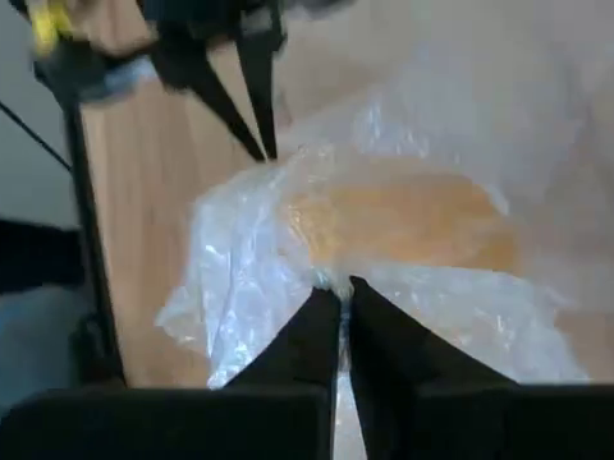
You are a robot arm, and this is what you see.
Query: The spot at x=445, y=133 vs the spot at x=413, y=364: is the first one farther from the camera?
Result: yes
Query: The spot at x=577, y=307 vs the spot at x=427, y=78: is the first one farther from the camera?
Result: no
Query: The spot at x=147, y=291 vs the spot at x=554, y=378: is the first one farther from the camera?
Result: yes
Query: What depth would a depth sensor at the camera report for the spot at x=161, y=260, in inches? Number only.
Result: 14
